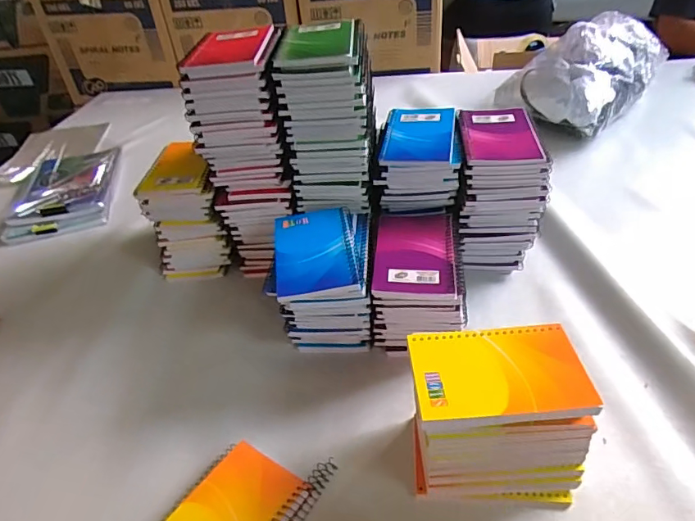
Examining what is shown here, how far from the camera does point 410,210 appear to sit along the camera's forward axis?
594 mm

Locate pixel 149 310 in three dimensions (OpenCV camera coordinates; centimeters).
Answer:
(-25.7, 6.6, 60.5)

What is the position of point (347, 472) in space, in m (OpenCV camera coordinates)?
(0.000, 0.196, 0.430)

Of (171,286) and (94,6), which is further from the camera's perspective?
(94,6)

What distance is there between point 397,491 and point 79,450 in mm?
336

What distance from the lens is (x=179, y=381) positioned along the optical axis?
1.701ft

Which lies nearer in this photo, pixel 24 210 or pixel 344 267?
pixel 344 267

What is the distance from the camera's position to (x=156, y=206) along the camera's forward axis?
0.60 meters

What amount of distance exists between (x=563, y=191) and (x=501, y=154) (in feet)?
1.00

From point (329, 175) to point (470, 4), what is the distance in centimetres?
201.1

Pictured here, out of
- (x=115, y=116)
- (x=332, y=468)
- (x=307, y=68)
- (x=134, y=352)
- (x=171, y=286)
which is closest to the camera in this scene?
(x=332, y=468)

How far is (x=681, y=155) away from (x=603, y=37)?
271 mm

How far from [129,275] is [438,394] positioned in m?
0.51

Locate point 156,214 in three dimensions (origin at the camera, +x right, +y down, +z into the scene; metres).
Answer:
(-0.254, -0.061, 0.617)

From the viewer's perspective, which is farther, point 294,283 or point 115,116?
point 115,116

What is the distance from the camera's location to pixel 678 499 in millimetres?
391

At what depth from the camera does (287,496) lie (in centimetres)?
40.0

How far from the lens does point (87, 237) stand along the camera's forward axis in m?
0.76

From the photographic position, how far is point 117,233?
77.7 centimetres

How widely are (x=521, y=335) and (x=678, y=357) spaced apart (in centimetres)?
22.4

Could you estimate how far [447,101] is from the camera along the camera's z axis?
1.10 meters

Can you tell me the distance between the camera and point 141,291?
0.64 m

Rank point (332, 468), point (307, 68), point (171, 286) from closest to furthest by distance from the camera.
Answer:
1. point (332, 468)
2. point (307, 68)
3. point (171, 286)
